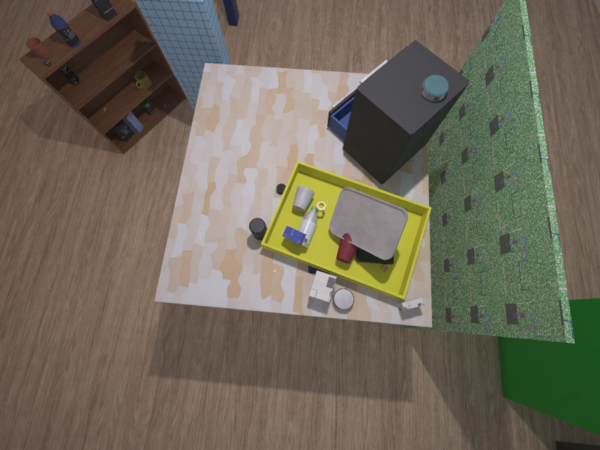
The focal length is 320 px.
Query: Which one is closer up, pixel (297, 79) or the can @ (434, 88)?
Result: The can @ (434, 88).
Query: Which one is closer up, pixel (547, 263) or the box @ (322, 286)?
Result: Pixel (547, 263).
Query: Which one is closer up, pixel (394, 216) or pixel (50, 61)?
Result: Pixel (394, 216).
